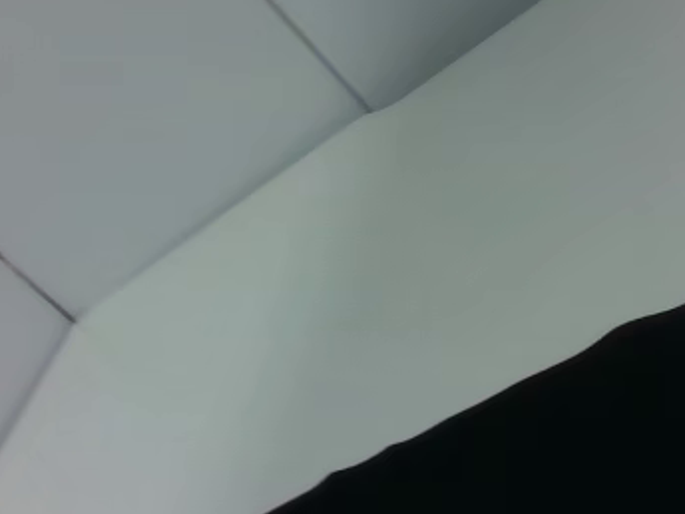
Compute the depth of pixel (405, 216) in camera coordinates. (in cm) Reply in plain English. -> Depth: 77.5 centimetres.
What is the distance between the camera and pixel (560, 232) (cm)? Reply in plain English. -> That's 61.0 centimetres.
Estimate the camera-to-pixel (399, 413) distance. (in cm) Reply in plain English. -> 59.6 centimetres, roughly.
